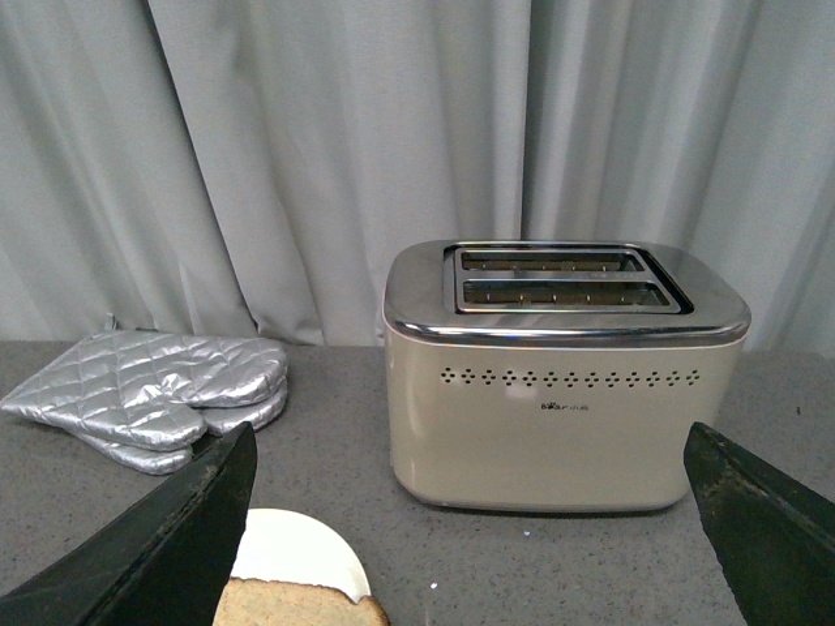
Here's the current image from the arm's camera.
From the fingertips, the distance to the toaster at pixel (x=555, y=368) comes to 24.6 centimeters.
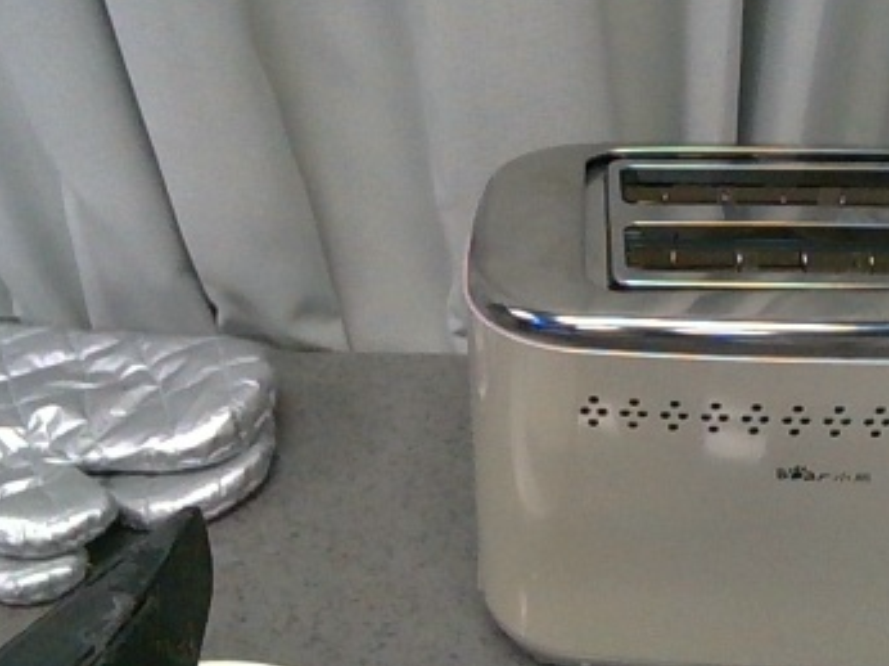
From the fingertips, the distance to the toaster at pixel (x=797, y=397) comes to 24.4 centimeters.
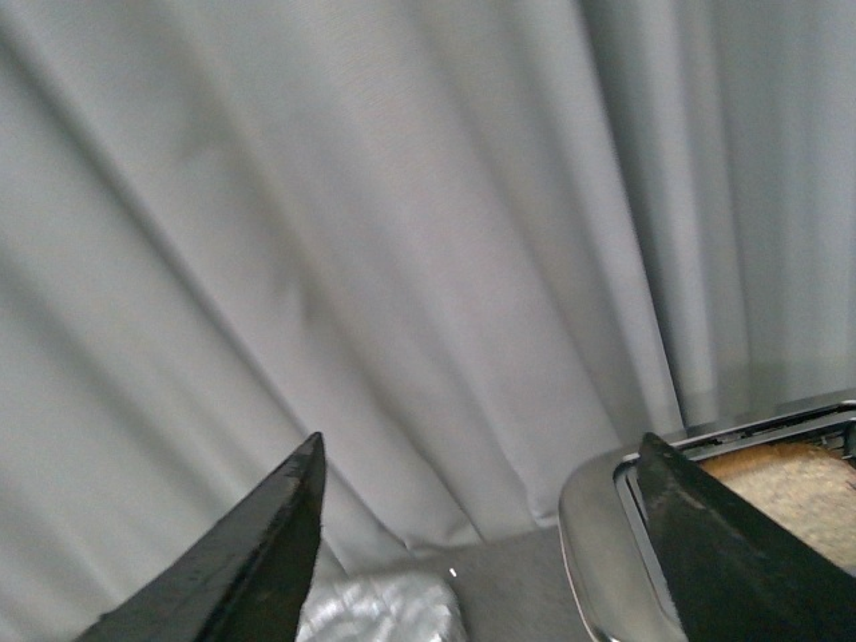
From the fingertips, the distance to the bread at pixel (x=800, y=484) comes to 25.5 centimeters.
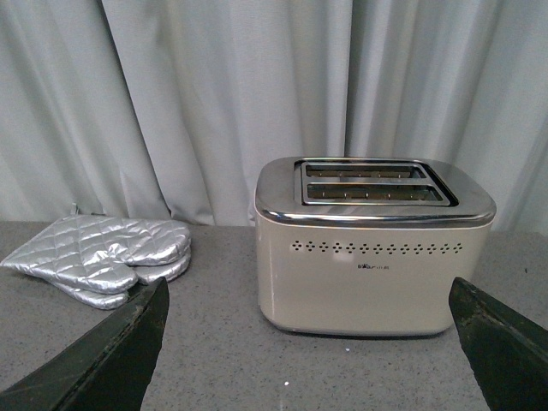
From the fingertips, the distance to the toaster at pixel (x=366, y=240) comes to 24.5 centimeters.
